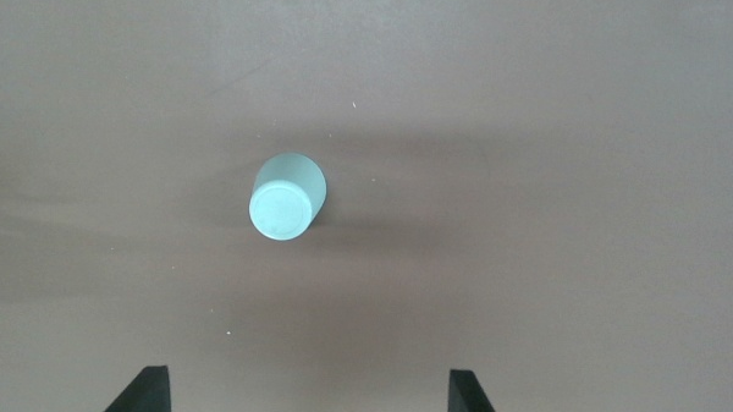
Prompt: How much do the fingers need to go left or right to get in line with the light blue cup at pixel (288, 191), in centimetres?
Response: Left 3.6 cm.

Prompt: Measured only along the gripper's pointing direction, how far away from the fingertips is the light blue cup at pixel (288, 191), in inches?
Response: 10.1 in.

